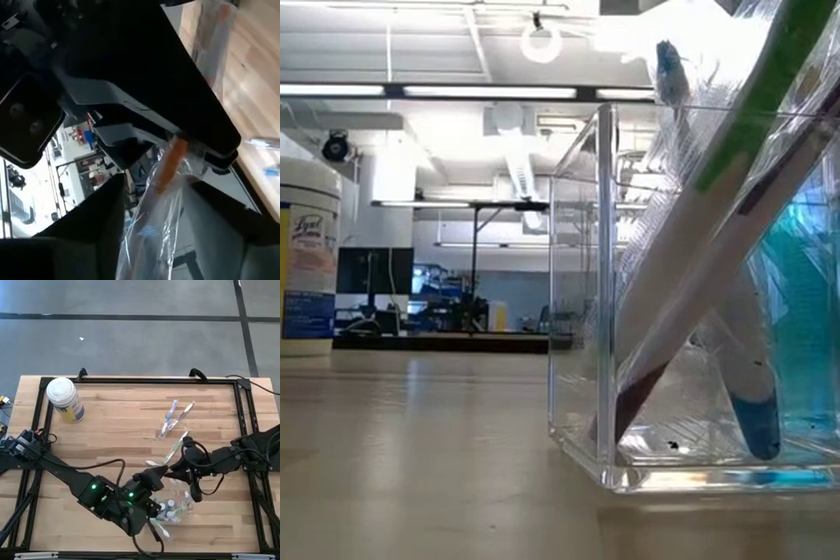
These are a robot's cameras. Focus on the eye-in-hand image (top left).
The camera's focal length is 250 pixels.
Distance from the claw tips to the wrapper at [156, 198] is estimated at 0.3 in.
